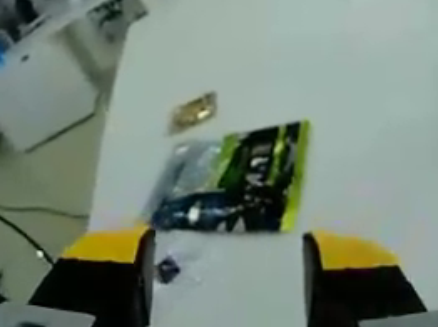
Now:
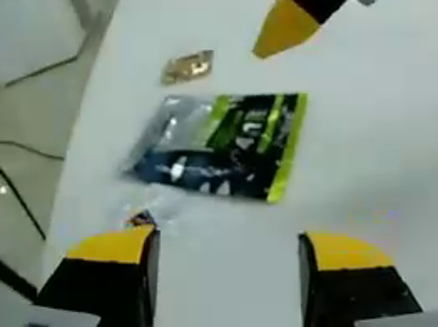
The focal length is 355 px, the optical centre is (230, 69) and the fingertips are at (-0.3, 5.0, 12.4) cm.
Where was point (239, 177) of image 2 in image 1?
[252, 211]
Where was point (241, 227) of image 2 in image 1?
[256, 260]
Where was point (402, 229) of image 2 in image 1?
[410, 246]
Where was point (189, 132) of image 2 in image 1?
[201, 176]
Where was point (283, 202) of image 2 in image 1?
[295, 230]
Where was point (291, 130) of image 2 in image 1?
[297, 159]
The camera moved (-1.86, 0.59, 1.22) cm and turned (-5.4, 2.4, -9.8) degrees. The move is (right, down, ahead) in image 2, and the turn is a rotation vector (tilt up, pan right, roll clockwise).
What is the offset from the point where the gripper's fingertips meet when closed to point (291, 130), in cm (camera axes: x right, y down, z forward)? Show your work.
Match in image 1: (297, 159)
Lens distortion: small
With the camera's turn undone = (297, 159) rotated by (5.4, -2.4, 9.8) degrees = (268, 132)
Shift in x = 268 - 291 = -23 px
Pixels from centre = 268 - 230 = 38 px
Depth = (focal length · move right - pixels from centre · move ahead) / shift = (355 · (-1.86) - 38 · 1.22) / (-23) = (-660.3 - 46.36) / (-23) = -706.66 / (-23) = 30.7 cm
Right of the camera ≈ 5.4 cm
Down from the camera ≈ 5.4 cm
From the fingertips = (right, down, depth) - fingertips = (5.4, 5.4, 30.7) - (-0.3, 5.0, 12.4) = (5.7, 0.4, 18.3) cm
Between the fingers? no
